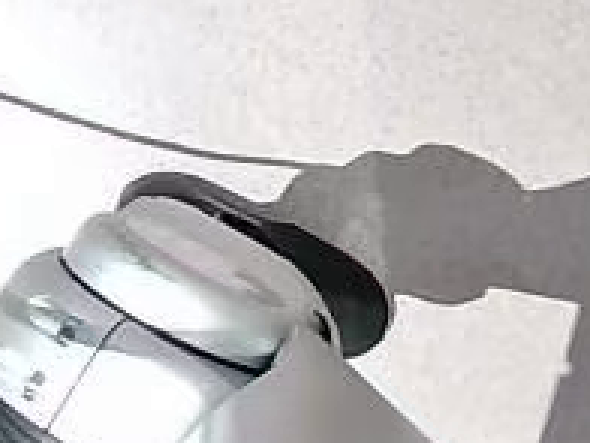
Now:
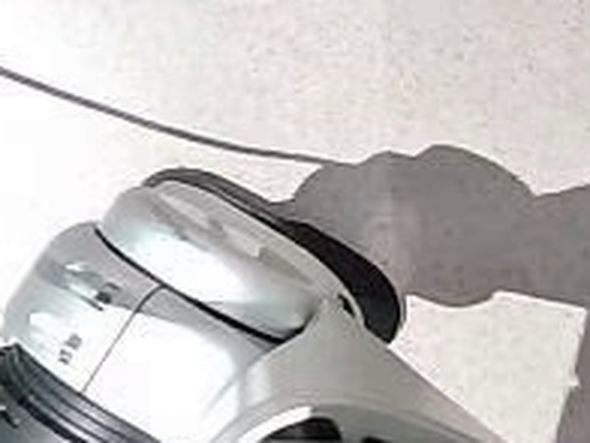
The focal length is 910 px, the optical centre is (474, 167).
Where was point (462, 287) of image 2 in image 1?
[451, 285]
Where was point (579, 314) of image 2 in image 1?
[570, 309]
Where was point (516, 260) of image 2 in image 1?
[506, 257]
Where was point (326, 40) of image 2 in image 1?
[307, 40]
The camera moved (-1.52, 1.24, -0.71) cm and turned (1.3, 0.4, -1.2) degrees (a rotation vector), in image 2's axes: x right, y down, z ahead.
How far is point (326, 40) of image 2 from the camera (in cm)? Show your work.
Same point in image 1: (307, 40)
Lens distortion: small
Without the rotation = (307, 40) rotated by (-1.3, -0.4, 1.2) degrees = (303, 57)
Disparity in x = 303 - 326 = -23 px
Pixels from centre = 303 - 474 = -171 px
Depth = (focal length × move right - pixels from centre × move ahead) / disparity = (910 × (-1.52) - (-171) × (-0.71)) / (-23) = (-1383.2 - 121.41) / (-23) = -1504.61 / (-23) = 65.4 cm
